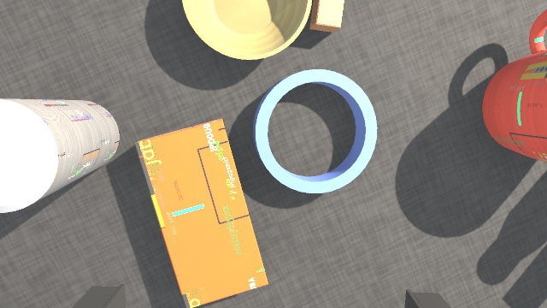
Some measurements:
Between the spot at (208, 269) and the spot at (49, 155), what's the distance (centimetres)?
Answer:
15.9
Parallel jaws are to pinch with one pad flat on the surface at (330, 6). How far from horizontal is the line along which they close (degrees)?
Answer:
90
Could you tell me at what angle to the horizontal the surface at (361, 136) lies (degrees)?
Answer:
89
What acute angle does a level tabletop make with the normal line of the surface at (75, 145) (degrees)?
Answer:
0
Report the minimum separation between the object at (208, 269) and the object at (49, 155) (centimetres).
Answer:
1.6
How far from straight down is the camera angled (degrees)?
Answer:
10
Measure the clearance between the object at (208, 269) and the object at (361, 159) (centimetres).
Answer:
1.9
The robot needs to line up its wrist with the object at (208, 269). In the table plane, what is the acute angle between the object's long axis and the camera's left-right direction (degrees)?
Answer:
75
